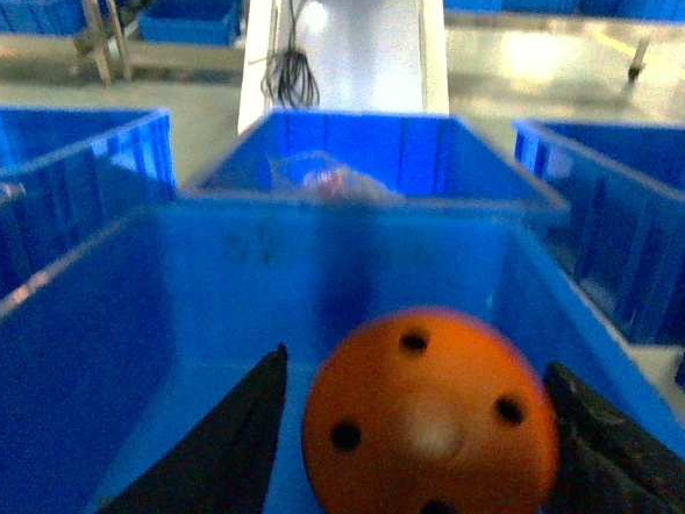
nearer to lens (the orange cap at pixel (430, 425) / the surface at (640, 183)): The orange cap at pixel (430, 425)
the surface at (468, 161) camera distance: 700 millimeters
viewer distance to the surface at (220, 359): 439 millimeters
